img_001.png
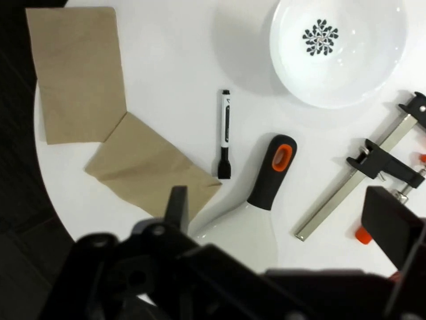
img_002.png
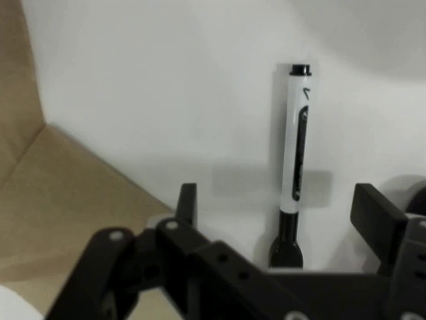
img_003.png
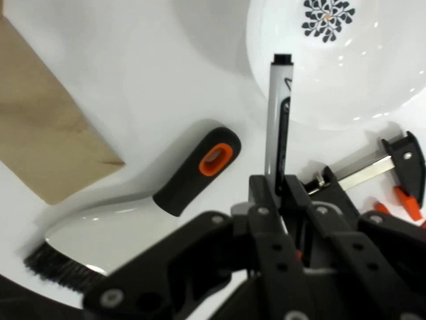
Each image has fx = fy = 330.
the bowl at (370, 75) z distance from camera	28.6 centimeters
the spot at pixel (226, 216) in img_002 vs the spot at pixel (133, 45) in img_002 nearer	the spot at pixel (133, 45) in img_002
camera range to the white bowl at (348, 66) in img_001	41.3 centimeters
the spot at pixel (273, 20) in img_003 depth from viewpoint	27.2 centimeters
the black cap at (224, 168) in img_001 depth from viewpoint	45.4 centimeters
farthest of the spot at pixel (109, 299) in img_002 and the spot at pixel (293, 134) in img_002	the spot at pixel (293, 134) in img_002
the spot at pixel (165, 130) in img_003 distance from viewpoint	32.1 centimeters
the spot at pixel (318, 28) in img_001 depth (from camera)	40.4 centimeters
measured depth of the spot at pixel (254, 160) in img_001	45.9 centimeters
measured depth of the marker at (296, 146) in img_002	16.6 centimeters
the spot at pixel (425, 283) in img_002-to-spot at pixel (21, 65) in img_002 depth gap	7.7 centimeters
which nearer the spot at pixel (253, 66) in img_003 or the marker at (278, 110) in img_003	the marker at (278, 110) in img_003
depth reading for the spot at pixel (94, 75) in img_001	40.4 centimeters
